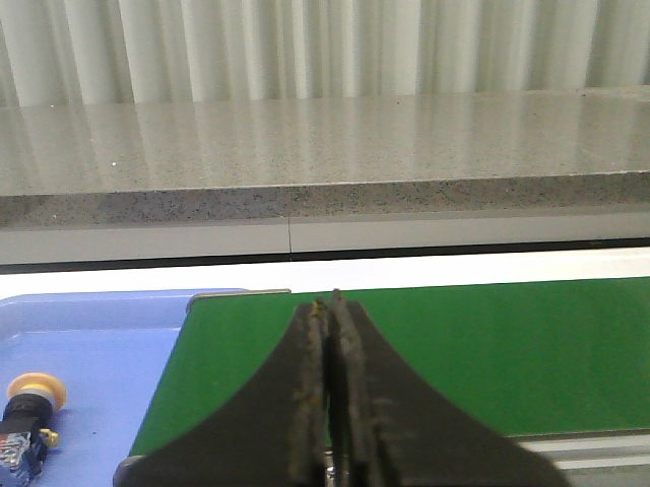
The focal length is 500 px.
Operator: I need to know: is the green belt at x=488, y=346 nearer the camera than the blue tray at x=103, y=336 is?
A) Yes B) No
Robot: A
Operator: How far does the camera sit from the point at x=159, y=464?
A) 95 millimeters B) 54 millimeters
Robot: B
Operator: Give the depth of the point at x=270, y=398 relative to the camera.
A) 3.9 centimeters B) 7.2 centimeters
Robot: B
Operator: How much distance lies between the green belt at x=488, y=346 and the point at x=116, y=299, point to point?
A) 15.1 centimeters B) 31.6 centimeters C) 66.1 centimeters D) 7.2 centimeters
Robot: B
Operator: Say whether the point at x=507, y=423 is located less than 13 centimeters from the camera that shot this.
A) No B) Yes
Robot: A
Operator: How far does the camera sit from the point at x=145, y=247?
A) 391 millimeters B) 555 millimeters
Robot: B
